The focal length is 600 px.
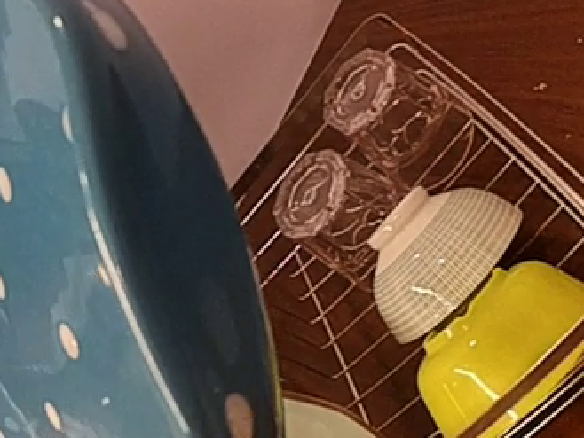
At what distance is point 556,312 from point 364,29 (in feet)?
0.900

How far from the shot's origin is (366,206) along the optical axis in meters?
0.403

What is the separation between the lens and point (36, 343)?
14.7cm

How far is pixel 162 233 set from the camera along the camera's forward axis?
0.064 metres

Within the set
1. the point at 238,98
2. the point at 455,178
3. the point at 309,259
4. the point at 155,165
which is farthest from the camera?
the point at 238,98

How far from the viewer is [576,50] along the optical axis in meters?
0.418

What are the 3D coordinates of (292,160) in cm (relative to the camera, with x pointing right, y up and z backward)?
(0.0, 4.7, -48.1)

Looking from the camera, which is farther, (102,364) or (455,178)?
(455,178)

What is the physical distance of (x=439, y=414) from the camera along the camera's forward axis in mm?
286

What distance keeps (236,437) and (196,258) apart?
0.021 m

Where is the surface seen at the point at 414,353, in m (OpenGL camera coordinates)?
(0.084, -0.092, -0.401)

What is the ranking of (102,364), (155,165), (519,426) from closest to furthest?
(155,165), (102,364), (519,426)

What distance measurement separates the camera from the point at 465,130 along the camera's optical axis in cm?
44.1

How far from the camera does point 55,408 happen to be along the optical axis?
14.7 cm

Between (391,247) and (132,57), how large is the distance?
11.88 inches

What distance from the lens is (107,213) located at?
60 millimetres

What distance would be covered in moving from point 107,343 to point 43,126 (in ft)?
0.151

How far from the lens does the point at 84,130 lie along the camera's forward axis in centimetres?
6.0

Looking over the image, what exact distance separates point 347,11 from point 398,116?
14.53 inches

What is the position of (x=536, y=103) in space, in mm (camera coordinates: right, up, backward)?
(189, 84, -432)

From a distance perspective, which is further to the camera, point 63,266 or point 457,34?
point 457,34

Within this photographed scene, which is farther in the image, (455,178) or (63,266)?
(455,178)
